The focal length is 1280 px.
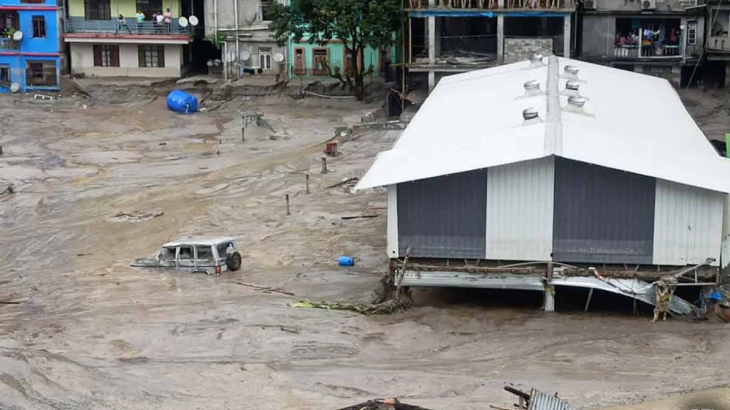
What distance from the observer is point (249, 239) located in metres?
38.8

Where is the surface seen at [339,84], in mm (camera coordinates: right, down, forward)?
(-1270, -6098, 64750)

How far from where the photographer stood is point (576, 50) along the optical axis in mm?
61344

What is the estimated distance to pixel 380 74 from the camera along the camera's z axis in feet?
219

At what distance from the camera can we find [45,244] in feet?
128

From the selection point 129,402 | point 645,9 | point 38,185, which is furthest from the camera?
point 645,9

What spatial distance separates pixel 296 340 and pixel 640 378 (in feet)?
25.1

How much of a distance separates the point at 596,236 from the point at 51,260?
1634cm

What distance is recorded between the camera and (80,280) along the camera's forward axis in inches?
1377

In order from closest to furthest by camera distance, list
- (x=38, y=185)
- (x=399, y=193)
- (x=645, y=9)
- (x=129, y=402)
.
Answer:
(x=129, y=402), (x=399, y=193), (x=38, y=185), (x=645, y=9)

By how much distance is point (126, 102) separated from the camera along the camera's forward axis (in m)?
64.6

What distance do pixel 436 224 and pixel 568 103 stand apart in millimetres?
6017

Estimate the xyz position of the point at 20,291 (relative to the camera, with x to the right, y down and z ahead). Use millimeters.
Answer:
(-9205, 2300, 34125)

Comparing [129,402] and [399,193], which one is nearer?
[129,402]

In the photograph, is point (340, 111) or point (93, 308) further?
point (340, 111)

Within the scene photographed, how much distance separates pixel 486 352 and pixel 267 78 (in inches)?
1632

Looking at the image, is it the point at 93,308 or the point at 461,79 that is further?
the point at 461,79

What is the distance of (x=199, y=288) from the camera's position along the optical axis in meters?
33.7

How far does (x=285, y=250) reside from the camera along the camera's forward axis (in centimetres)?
3753

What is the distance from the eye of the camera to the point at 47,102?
65062 mm

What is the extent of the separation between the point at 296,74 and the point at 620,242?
128ft

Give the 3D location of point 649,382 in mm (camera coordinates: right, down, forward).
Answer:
(5663, 3530, 25422)

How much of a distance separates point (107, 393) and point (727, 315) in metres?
14.4
